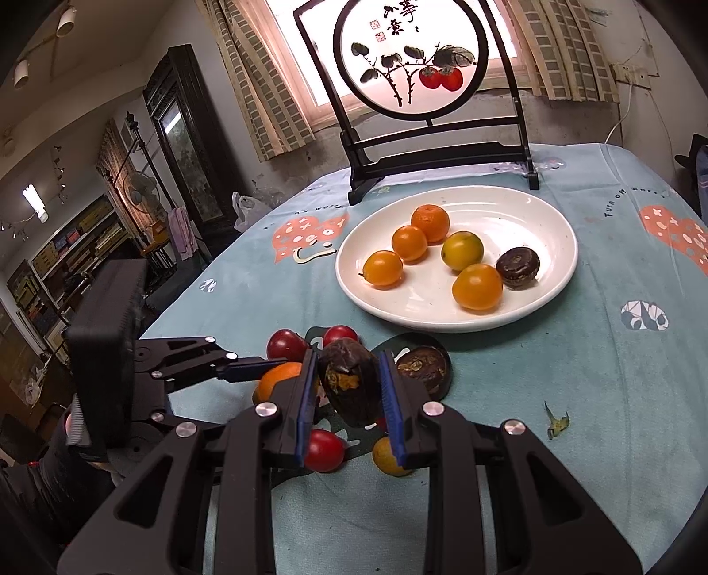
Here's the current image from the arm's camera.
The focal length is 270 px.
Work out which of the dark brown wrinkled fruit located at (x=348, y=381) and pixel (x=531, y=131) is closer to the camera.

The dark brown wrinkled fruit located at (x=348, y=381).

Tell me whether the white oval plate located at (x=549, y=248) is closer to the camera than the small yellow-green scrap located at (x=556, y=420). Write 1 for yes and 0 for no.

0

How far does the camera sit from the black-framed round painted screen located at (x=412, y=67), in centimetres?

34.8 centimetres.

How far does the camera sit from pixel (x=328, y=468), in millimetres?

145 millimetres.

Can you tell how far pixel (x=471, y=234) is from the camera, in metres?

0.231 metres.

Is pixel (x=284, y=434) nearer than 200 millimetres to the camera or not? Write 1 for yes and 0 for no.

1

